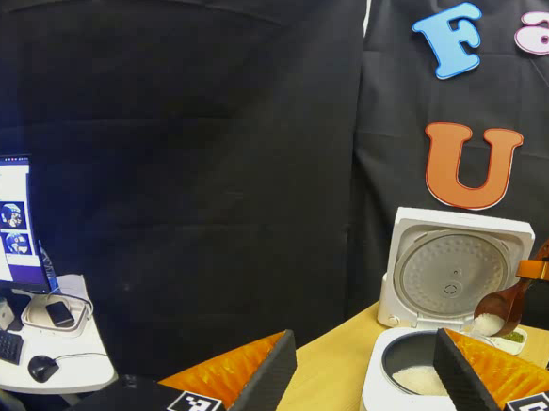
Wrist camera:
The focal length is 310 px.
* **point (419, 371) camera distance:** 16.1 in.
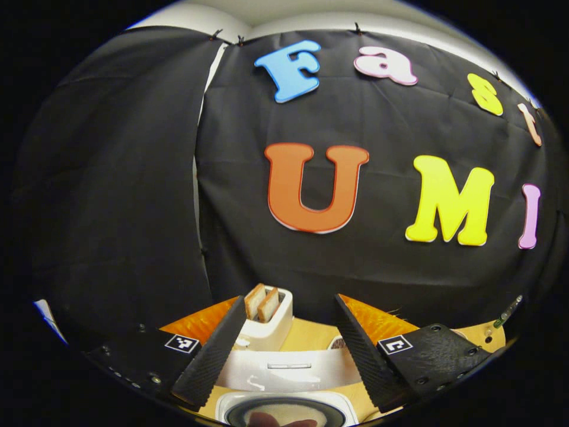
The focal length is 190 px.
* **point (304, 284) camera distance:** 21.9 in.
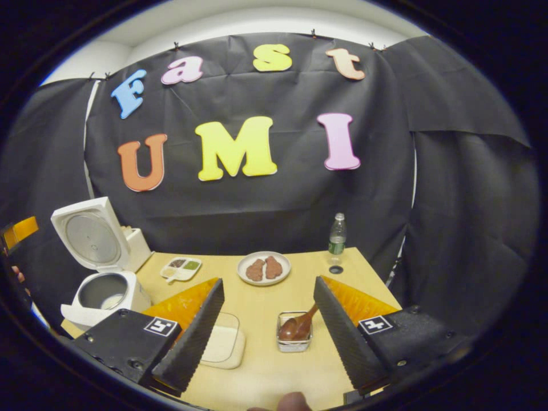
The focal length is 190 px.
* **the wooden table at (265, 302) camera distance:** 19.1 in.
